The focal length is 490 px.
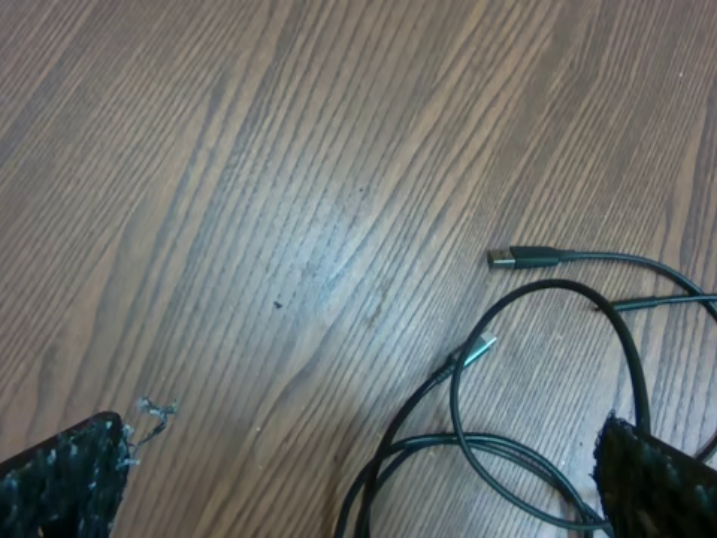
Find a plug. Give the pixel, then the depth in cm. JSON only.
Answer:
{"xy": [510, 257], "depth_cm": 28.2}

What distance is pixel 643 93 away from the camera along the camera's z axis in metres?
0.31

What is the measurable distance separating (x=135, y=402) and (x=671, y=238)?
325mm

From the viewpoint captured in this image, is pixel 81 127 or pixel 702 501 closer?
pixel 702 501

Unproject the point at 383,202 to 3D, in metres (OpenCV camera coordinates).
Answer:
(0.015, -0.039, 0.289)

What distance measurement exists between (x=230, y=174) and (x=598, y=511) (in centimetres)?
28.1

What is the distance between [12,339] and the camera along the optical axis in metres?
0.27

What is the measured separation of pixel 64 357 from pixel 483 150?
0.880ft

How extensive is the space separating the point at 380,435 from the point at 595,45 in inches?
11.11

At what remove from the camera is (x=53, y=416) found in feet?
0.85

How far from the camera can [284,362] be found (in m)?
0.27

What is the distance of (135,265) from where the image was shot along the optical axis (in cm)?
27.8

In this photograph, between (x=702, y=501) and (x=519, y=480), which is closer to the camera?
(x=702, y=501)

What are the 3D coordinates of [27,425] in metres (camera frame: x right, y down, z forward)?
(-0.176, 0.083, 0.259)

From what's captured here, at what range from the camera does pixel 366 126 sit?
0.30 m

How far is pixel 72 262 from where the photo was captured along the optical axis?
0.909 ft

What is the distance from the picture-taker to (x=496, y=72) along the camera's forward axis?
0.31 meters

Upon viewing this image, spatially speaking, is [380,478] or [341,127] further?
[341,127]
